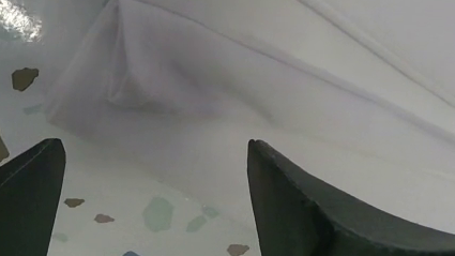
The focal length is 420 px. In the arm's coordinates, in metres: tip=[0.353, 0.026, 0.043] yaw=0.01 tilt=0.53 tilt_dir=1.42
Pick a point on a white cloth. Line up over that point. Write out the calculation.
White cloth: pixel (205, 60)
Where the gripper would land: (150, 111)
Offset right in the image ≈ 0.023 m
Offset up in the image ≈ 0.023 m
Image right, in the arm's axes = (cos(yaw), sin(yaw)) = (cos(0.01), sin(0.01)) = (1.000, 0.010)
Image up, in the arm's axes = (-sin(yaw), cos(yaw)) = (-0.010, 1.000)
Move = offset right * image right + offset up * image up = 0.023 * (1.000, 0.010) + 0.023 * (-0.010, 1.000) = (0.023, 0.023) m
New position = tip + move = (0.353, 0.026) + (0.023, 0.023) = (0.376, 0.049) m
Length of the move = sqrt(0.023^2 + 0.023^2) = 0.033 m
Lined up already (within 0.02 m)? 0.033 >= 0.02, so no
